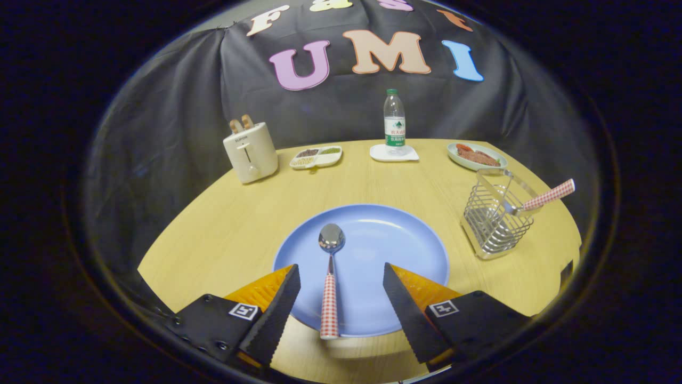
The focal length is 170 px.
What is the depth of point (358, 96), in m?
0.628
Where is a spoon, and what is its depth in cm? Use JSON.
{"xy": [330, 277], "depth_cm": 16.9}
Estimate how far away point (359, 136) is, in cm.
75.1
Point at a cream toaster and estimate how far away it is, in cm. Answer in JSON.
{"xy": [250, 152], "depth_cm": 42.0}
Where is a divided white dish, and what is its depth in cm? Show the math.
Location: (316, 157)
Opposite edges: (290, 161), (342, 154)
Apparent span = sqrt((342 - 290)**2 + (161 - 154)**2) = 52 px
Real span ~ 16.6 cm
Depth = focal length * real span / apparent span = 170 * 16.6 / 52 = 54.3 cm
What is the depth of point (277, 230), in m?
0.283
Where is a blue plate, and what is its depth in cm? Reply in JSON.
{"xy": [394, 250], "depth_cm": 21.3}
